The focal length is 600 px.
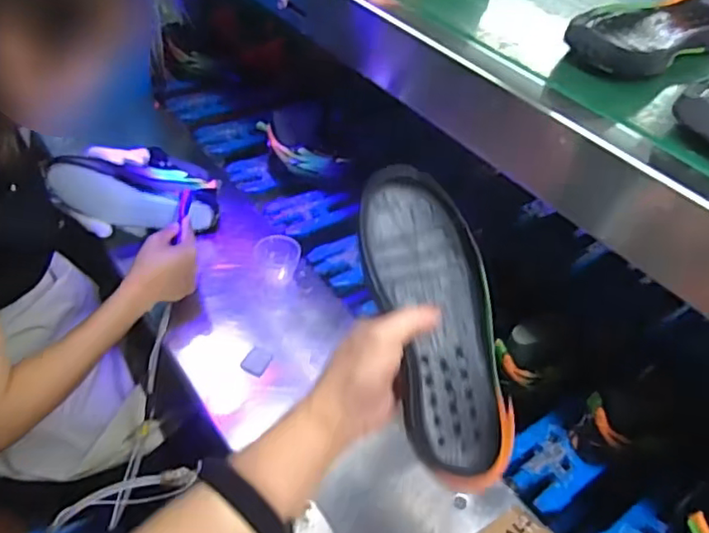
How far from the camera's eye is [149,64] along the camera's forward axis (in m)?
1.219

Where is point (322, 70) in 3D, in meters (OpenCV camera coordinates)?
(-0.073, -0.451, 1.376)

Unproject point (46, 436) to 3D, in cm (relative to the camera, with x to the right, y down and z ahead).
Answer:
(-41.3, 22.8, 80.0)

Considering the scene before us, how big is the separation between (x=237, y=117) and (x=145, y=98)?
0.191 meters

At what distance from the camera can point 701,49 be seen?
0.631m

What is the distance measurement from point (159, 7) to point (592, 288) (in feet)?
3.253

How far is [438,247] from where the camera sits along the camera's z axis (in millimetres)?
506

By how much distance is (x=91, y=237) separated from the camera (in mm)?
863

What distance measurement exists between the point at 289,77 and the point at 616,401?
0.981 meters

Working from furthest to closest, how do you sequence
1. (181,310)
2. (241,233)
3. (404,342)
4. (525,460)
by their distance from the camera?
(241,233)
(181,310)
(525,460)
(404,342)

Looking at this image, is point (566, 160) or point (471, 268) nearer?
point (471, 268)

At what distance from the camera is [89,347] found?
0.713m

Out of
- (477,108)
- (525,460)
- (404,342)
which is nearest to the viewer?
(404,342)

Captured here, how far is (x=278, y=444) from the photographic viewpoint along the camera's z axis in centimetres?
44.3

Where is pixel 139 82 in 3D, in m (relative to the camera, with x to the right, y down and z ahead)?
(-0.427, -0.365, 1.184)

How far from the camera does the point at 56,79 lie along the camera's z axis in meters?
0.613

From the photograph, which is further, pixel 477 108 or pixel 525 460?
pixel 477 108

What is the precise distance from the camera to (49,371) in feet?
2.222

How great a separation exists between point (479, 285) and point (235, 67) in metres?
1.109

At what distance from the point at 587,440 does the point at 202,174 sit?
27.85 inches

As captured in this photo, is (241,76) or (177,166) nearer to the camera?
(177,166)

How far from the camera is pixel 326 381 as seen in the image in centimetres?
45.4

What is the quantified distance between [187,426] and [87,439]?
0.437 ft
